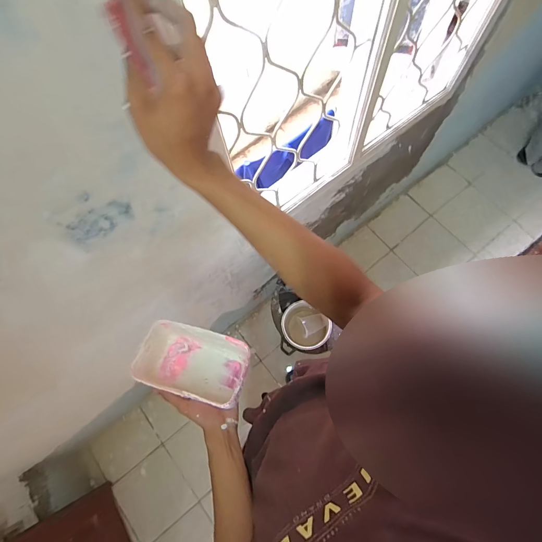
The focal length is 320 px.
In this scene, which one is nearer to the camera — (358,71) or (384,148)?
(358,71)

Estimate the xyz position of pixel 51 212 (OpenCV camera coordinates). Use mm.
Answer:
(-305, -82, 443)

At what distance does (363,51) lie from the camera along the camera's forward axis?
67.1 centimetres

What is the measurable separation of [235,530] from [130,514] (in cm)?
135.8

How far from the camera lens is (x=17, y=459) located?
3.668 feet

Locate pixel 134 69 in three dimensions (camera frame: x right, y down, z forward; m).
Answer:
(-0.119, -0.175, 0.277)

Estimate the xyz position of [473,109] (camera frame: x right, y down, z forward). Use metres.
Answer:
(0.995, -0.793, 1.560)

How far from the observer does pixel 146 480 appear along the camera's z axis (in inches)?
58.16

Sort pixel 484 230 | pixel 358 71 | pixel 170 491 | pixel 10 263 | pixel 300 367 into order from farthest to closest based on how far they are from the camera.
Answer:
pixel 484 230 → pixel 170 491 → pixel 358 71 → pixel 300 367 → pixel 10 263

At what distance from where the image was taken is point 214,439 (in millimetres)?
514

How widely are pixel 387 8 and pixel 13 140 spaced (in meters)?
0.638

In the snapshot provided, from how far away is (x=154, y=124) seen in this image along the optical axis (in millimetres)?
302

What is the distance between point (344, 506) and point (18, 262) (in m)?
0.511

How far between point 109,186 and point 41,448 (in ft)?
4.117

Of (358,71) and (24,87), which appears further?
(358,71)

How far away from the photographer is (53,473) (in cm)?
130.3

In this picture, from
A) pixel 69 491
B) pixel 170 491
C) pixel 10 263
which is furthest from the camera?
pixel 170 491

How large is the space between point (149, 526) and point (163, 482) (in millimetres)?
179

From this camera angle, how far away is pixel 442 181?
170.5cm

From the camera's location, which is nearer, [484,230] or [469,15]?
[469,15]

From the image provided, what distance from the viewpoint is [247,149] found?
3.927 ft

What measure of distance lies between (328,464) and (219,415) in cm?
23.6

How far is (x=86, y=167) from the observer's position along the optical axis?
1.367 ft
